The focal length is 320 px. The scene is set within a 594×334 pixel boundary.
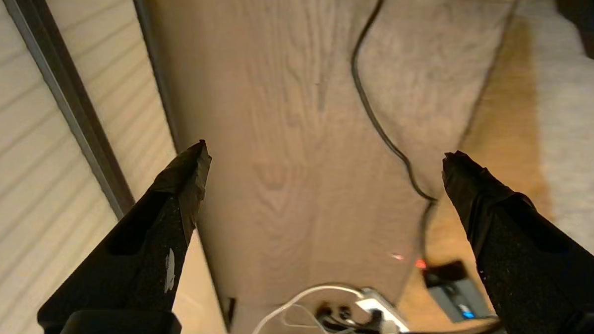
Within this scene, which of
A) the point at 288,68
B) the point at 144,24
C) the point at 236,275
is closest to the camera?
the point at 144,24

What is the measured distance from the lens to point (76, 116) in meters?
0.235

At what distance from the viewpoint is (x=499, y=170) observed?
566 mm

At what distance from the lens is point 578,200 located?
1.949 feet

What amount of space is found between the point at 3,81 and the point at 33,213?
0.087 meters

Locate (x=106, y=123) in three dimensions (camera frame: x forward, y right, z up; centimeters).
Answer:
(29.8, -17.7, 4.1)

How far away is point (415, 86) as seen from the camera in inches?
19.19

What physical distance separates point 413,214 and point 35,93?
0.622 metres

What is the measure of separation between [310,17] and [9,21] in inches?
12.91

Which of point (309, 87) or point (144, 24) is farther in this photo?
point (309, 87)

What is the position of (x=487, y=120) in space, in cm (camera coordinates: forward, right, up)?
(51.0, 30.1, 7.4)

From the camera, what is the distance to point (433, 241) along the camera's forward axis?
2.306 ft

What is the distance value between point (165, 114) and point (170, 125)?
0.019 metres

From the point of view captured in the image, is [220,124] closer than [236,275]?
Yes

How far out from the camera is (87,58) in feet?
0.884

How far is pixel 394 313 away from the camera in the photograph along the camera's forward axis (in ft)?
2.860

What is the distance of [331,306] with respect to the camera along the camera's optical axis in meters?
0.915

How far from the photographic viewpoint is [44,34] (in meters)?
0.204

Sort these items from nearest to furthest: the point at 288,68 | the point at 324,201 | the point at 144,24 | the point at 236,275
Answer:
the point at 144,24 < the point at 288,68 < the point at 324,201 < the point at 236,275

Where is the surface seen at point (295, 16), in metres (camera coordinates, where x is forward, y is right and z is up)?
(0.437, -0.003, 0.203)

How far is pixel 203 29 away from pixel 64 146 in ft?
0.927

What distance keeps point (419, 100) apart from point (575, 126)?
0.250 meters
